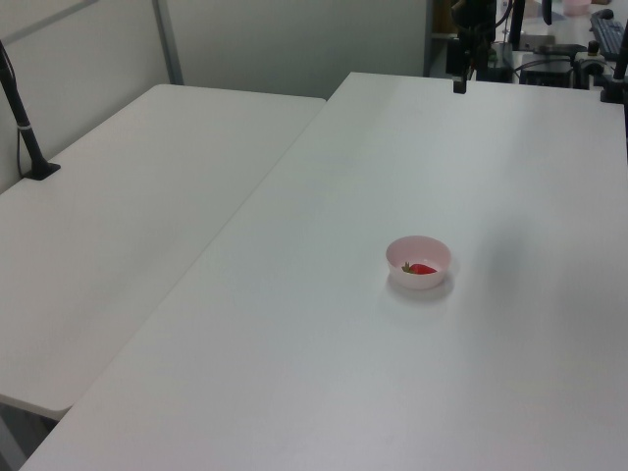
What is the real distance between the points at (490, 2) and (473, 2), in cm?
2.8
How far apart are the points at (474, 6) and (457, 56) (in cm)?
7.9
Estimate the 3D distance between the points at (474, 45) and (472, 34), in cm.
1.8
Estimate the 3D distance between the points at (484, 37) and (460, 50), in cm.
8.6
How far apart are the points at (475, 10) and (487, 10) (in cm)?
2.0
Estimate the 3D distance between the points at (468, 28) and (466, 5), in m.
0.04
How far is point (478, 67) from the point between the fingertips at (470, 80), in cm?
4.5
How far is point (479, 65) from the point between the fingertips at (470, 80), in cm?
4.5
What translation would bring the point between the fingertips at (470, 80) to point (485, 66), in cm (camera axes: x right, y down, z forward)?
3.1, -3.1, 1.5
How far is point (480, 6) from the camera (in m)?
0.94
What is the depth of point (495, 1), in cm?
95.5
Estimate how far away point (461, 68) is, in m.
0.98
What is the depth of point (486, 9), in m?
0.95
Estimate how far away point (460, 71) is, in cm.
98.4
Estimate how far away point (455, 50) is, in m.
0.97
